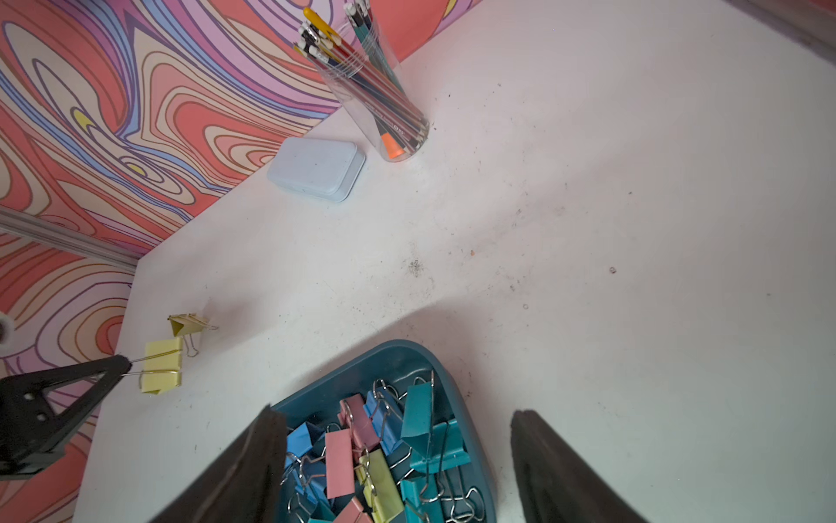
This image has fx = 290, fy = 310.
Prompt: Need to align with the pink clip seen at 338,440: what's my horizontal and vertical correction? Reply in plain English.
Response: Just 7.0 cm to the left and 19.7 cm down.

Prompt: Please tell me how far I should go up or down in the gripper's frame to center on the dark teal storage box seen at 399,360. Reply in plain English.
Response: The gripper's vertical error to the dark teal storage box seen at 399,360, expressed in its own frame, is 12.2 cm down.

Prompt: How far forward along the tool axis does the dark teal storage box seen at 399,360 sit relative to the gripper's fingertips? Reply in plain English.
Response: About 15.4 cm, forward only.

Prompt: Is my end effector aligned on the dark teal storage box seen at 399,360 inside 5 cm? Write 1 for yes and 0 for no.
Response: 0

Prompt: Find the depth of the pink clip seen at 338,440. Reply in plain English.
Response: Approximately 29.8 cm.

